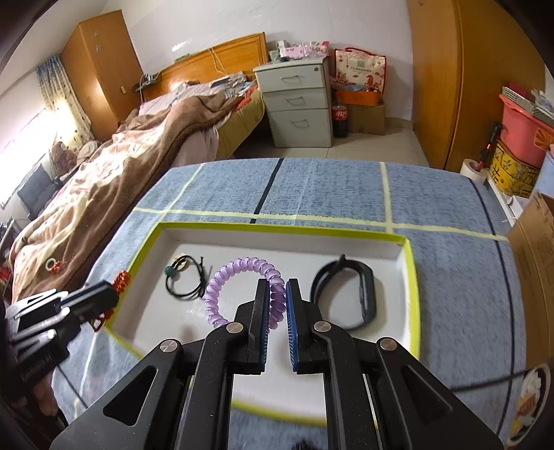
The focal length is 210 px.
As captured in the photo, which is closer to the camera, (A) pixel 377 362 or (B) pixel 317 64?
(A) pixel 377 362

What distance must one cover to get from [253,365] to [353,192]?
229 mm

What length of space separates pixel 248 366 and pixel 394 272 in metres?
0.161

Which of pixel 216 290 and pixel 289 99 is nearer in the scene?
pixel 216 290

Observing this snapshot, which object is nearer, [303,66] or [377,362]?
[377,362]

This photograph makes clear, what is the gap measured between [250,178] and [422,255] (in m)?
0.248

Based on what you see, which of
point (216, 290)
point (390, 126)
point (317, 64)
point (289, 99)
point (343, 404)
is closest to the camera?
point (343, 404)

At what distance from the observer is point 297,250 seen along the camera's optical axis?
0.204 metres

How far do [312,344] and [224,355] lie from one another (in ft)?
0.110

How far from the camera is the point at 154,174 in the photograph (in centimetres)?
58.3

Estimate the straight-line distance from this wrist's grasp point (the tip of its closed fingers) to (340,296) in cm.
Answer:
7.0

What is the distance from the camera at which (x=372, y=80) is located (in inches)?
39.87

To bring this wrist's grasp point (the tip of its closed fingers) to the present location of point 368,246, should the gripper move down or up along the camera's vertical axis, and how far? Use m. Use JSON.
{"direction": "up", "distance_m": 0.024}

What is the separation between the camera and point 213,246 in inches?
9.28

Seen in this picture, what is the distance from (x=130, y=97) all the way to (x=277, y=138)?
169.5 centimetres

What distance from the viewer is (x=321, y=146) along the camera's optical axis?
1263mm

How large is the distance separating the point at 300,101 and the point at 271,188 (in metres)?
1.047

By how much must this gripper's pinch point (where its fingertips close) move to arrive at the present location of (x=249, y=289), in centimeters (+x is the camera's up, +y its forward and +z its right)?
(-1.7, 6.3, -2.5)

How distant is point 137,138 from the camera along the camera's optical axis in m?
1.009

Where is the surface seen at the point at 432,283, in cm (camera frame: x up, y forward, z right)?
(-4.7, 15.4, 14.6)

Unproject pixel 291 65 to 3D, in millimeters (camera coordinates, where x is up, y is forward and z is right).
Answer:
(889, 879, 84)

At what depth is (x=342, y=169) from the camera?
0.904 feet

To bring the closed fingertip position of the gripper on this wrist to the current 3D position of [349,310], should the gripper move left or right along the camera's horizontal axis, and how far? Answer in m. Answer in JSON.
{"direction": "right", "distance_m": 0.060}

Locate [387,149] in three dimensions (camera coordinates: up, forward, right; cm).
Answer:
(53.5, 115.3, 71.6)

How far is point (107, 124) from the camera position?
1.491 m

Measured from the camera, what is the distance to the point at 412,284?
0.136 metres

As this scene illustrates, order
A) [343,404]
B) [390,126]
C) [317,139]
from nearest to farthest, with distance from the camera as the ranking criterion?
[343,404] → [317,139] → [390,126]
